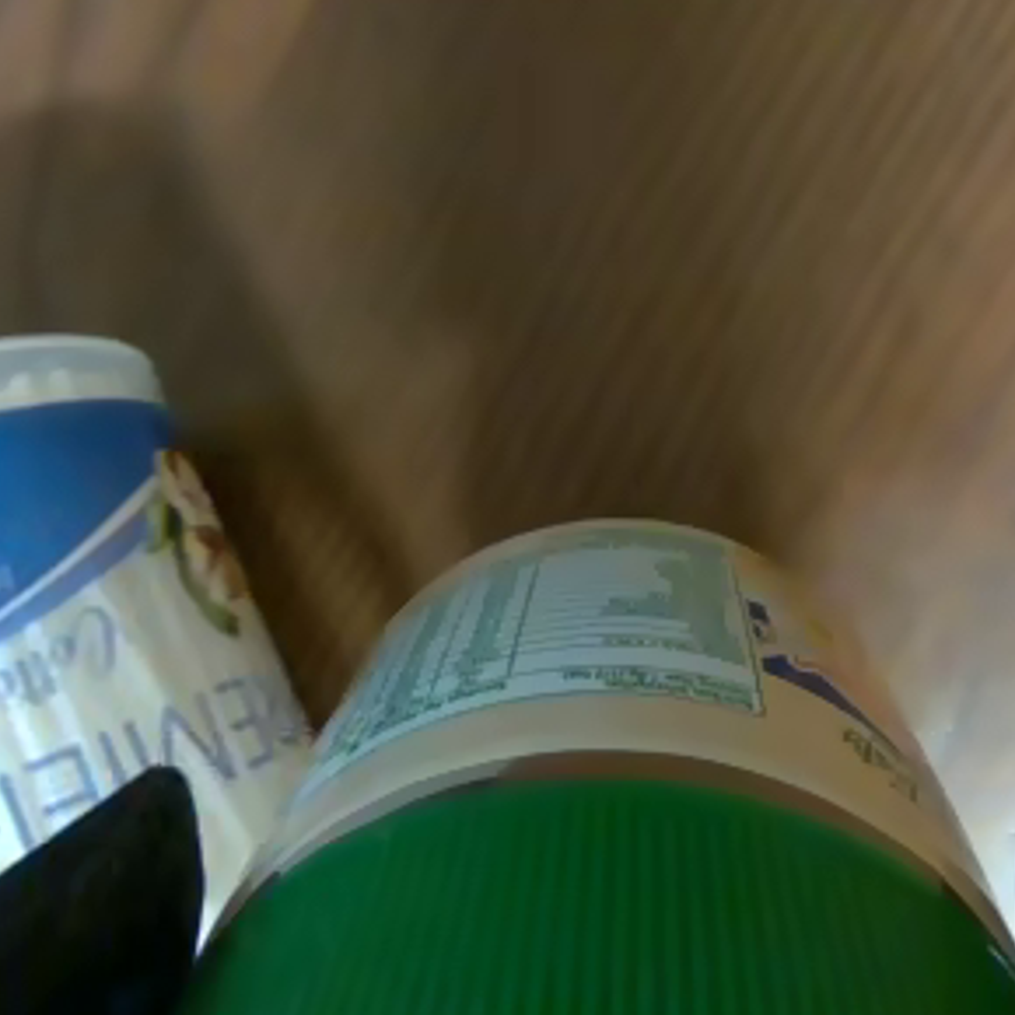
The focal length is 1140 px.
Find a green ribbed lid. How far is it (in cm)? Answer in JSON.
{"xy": [565, 936], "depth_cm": 6.2}
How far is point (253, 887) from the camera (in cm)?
8.2
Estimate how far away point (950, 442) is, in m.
0.16
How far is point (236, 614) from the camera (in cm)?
16.0
